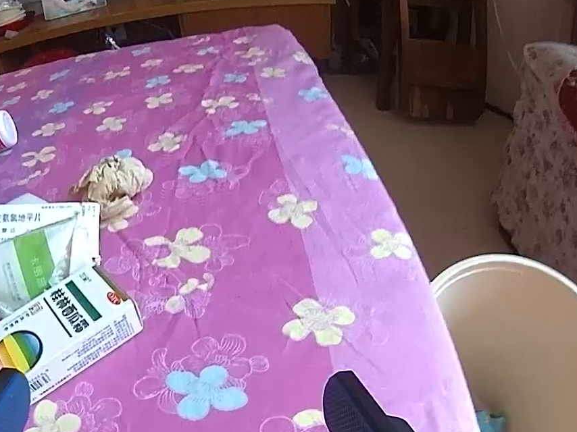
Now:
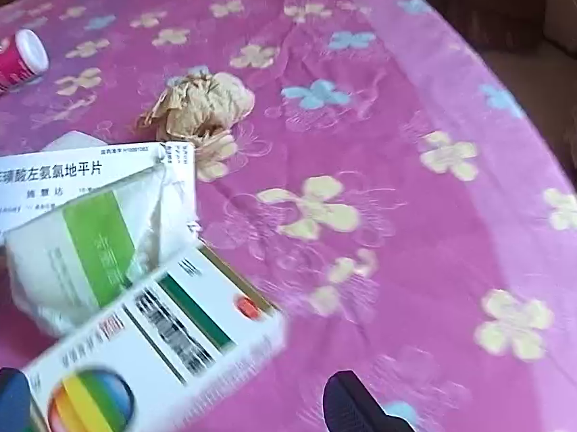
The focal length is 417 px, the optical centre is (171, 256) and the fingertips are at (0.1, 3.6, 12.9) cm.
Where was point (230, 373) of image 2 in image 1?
[101, 338]
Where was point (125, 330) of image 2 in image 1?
[43, 310]
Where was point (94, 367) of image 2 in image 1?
[22, 330]
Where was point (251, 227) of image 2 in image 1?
[136, 260]
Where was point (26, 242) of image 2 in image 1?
out of view
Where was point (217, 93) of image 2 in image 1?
[123, 171]
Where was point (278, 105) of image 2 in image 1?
[173, 180]
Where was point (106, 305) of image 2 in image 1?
[34, 298]
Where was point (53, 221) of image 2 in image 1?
[7, 247]
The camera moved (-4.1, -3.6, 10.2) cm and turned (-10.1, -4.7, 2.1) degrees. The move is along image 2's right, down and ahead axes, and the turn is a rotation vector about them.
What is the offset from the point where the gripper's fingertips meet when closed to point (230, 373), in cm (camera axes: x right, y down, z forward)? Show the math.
Same point in image 1: (101, 338)
Lens distortion: small
Corrected for the turn = (101, 338) rotated by (10.1, 4.7, -2.1) degrees = (138, 265)
Disparity in y = 265 - 373 = -108 px
Pixels from centre = 265 - 256 = 9 px
Depth = (focal length * move down - pixels from centre * move ahead) / disparity = (417 * (-3.6) - 9 * 10.2) / (-108) = (-1501.2 - 91.8) / (-108) = -1593 / (-108) = 14.8 cm
Right of the camera: about 2.2 cm
Down from the camera: about 4.3 cm
From the fingertips = (right, down, depth) - fingertips = (2.2, 4.3, 14.8) - (0.1, 3.6, 12.9) = (2.1, 0.7, 1.9) cm
Is that point where the fingertips would close? no
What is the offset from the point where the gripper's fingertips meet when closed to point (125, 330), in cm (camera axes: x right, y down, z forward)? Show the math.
Same point in image 1: (43, 310)
Lens distortion: small
Corrected for the turn = (43, 310) rotated by (10.1, 4.7, -2.1) degrees = (81, 240)
Disparity in y = 240 - 330 = -90 px
Pixels from centre = 240 - 256 = -16 px
Depth = (focal length * move down - pixels from centre * move ahead) / disparity = (417 * (-3.6) - (-16) * 10.2) / (-90) = (-1501.2 - (-163.2)) / (-90) = -1338 / (-90) = 14.9 cm
Right of the camera = (x - centre x) * depth / focal length = (125 - 171) * 14.9 / 417 = -1.6 cm
Down from the camera = (y - centre y) * depth / focal length = (330 - 256) * 14.9 / 417 = 2.6 cm
From the fingertips = (right, down, depth) - fingertips = (-1.6, 2.6, 14.9) - (0.1, 3.6, 12.9) = (-1.7, -1.0, 2.0) cm
Is that point where the fingertips would close? no
